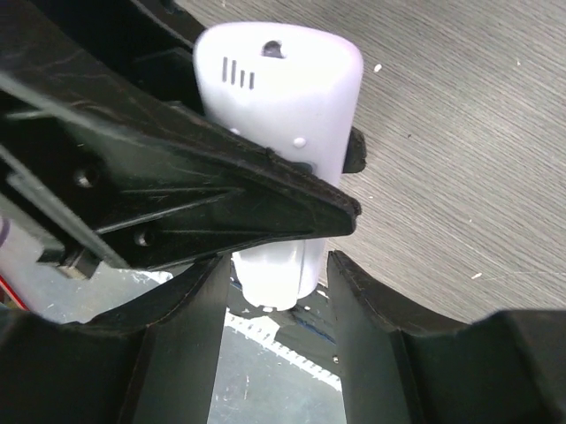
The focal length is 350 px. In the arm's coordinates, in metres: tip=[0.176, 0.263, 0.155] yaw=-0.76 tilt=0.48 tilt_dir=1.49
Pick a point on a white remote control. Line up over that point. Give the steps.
White remote control: pixel (279, 84)
Going straight down, the gripper lands at: (277, 253)
Offset right in the picture ≈ 0.012 m
Offset up in the picture ≈ 0.075 m
Picture right, in the arm's axes = (cos(yaw), sin(yaw)) = (cos(-0.76), sin(-0.76)) = (0.725, -0.689)
Picture up, in the arm's axes = (-sin(yaw), cos(yaw)) = (0.689, 0.725)
Move = offset right × picture right + offset up × picture up = 0.012 × (0.725, -0.689) + 0.075 × (0.689, 0.725) = (0.060, 0.046) m
Target = tip + move = (0.176, 0.263) + (0.060, 0.046) = (0.236, 0.309) m
Length of the move = √(0.060² + 0.046²) = 0.076 m
Lined up before the move (within 0.02 m)? 0.076 ≥ 0.02, so no
